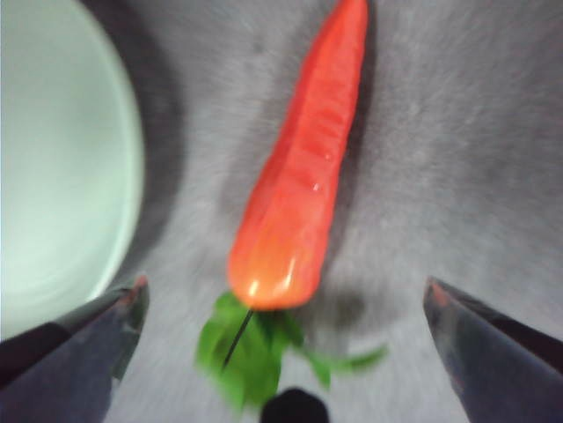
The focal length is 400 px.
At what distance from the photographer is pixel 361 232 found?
0.192 meters

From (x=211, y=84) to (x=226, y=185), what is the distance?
0.170 ft

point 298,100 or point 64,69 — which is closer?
point 298,100

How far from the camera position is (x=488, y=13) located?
0.175 metres

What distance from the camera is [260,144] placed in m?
0.200

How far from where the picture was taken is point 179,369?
217 mm

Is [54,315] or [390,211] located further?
[54,315]

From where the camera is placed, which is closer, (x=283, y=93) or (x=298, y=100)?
(x=298, y=100)

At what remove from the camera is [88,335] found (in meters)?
0.096

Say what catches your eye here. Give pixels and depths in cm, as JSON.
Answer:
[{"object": "carrot", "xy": [299, 176], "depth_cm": 16.8}]

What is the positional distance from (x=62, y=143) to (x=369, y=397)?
8.21 inches

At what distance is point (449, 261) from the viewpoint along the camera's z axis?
18.5 cm

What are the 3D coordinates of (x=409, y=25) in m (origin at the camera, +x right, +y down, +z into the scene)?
(0.055, -0.084, 0.183)

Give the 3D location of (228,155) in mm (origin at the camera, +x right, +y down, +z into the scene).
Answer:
(-31, -28, 203)

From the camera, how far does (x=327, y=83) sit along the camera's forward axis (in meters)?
0.170

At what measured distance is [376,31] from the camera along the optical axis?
0.611 ft

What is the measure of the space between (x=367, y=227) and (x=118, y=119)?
0.140 m

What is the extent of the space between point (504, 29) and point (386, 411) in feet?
0.606
